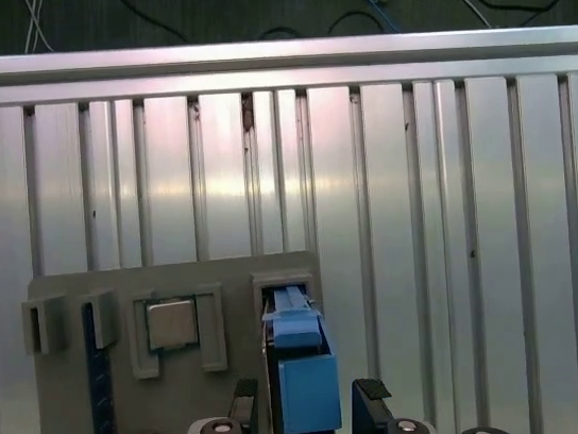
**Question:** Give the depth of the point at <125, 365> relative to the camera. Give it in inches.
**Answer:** About 11.4 in.

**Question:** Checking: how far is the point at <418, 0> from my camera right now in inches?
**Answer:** Roughly 47.1 in from the viewpoint.

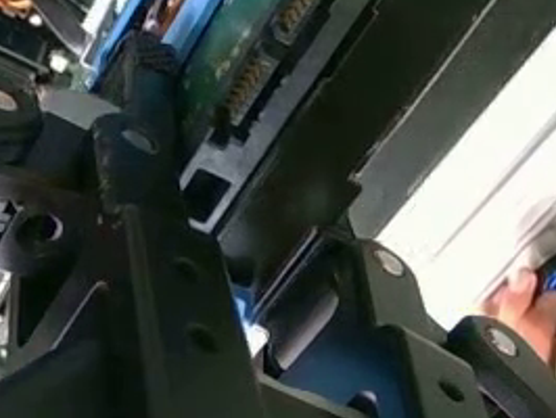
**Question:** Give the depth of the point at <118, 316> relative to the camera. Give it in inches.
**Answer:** About 3.3 in.

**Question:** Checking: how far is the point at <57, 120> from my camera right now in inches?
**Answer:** Roughly 4.4 in from the viewpoint.

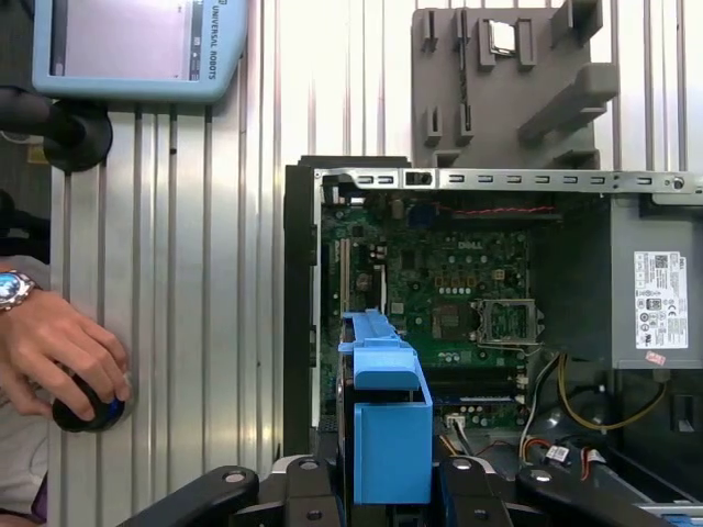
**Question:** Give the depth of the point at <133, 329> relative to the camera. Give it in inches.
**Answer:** About 19.4 in.

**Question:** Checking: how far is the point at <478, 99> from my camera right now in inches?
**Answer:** Roughly 19.7 in from the viewpoint.

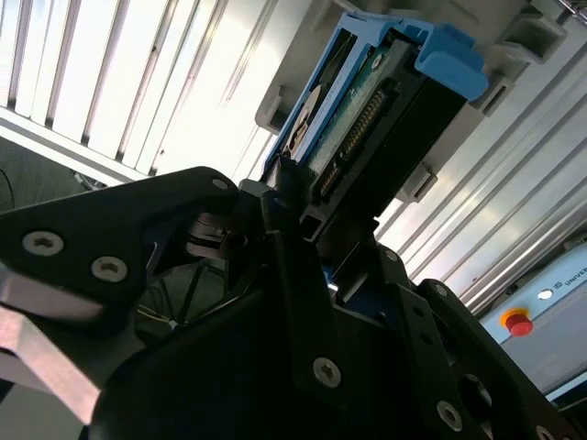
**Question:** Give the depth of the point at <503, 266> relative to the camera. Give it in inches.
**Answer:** About 19.0 in.

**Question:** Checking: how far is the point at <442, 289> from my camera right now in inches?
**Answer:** Roughly 4.8 in from the viewpoint.

